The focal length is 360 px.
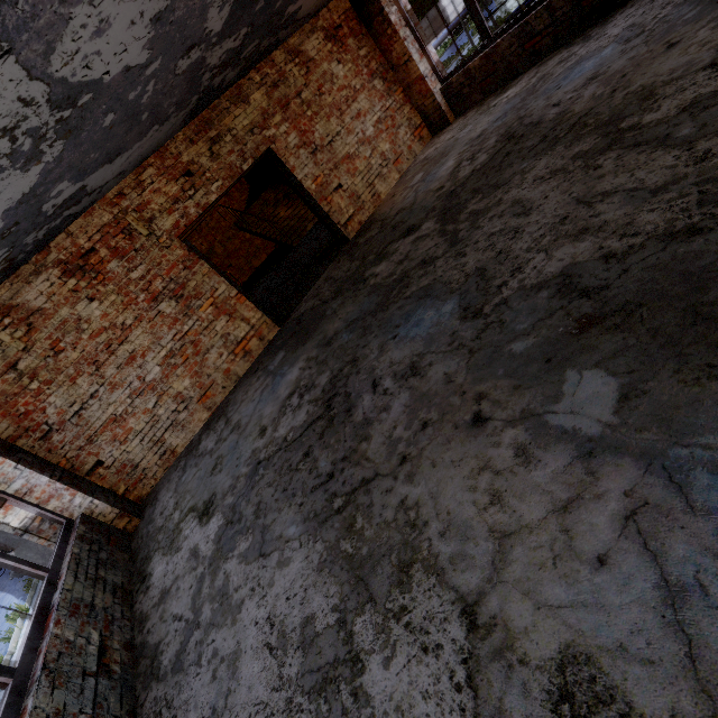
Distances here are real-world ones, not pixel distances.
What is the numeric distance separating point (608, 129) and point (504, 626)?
4.18 meters

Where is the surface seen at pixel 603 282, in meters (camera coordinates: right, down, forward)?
(1.54, -0.48, 2.27)

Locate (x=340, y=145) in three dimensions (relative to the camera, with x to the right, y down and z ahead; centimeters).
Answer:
(-37, -430, 722)

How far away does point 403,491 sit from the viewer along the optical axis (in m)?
2.26

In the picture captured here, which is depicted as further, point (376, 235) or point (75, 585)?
point (376, 235)

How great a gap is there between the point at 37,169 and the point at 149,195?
2.33 meters

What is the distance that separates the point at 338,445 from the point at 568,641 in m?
2.00

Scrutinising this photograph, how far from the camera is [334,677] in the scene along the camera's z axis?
5.90ft

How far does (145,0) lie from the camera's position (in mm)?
2709

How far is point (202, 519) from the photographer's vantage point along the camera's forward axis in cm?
384

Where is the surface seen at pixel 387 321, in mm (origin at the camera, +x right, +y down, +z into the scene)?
(312, -410, 3920)

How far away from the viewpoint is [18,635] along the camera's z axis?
916 centimetres

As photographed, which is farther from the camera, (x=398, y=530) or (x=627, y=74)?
(x=627, y=74)

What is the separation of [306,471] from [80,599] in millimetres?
2419

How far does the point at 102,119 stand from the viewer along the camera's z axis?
353cm

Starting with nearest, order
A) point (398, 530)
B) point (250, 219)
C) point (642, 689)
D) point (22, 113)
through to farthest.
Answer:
1. point (642, 689)
2. point (398, 530)
3. point (22, 113)
4. point (250, 219)

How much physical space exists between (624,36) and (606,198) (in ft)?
12.2

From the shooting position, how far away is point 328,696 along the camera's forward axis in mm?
1760

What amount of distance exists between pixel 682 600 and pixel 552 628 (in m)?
0.44

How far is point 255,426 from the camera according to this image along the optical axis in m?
4.50

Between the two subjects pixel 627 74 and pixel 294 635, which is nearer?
pixel 294 635

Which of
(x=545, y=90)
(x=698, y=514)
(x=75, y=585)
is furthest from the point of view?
(x=545, y=90)

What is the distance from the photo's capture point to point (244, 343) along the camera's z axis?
6.35 m
